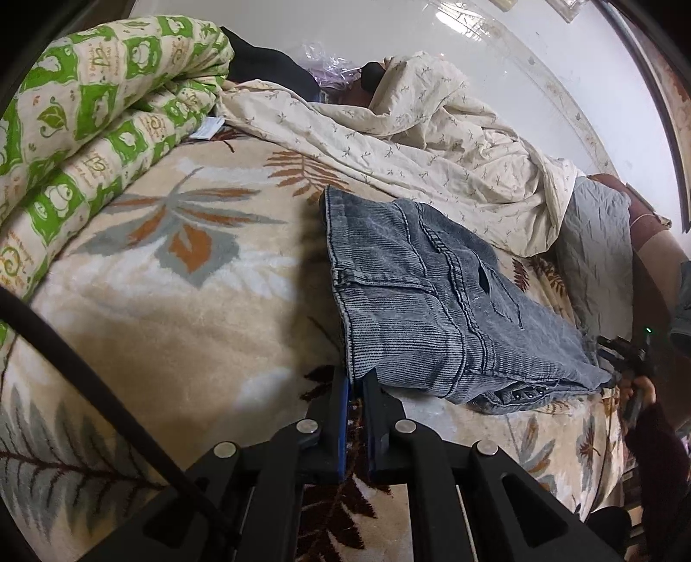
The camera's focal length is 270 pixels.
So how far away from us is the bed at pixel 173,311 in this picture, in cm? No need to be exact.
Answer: 12 cm
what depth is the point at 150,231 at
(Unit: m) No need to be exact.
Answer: 0.14 m
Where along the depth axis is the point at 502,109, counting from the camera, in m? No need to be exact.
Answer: 0.58 m
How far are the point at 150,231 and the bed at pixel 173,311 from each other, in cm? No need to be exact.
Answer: 7 cm
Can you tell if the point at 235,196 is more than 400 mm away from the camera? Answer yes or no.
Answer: No
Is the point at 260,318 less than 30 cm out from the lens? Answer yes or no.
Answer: Yes
